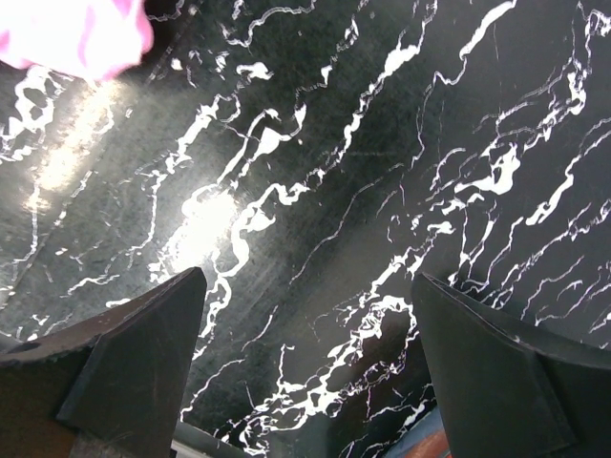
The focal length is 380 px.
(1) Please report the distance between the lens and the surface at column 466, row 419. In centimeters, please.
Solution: 9.6 cm
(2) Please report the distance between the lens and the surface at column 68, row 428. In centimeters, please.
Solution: 6.8 cm
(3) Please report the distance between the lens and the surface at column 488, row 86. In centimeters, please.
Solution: 27.9 cm
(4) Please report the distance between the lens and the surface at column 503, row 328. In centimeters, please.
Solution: 8.8 cm
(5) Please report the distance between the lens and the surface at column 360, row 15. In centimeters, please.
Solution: 25.6 cm
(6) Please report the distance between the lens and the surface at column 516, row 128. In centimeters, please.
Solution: 29.1 cm
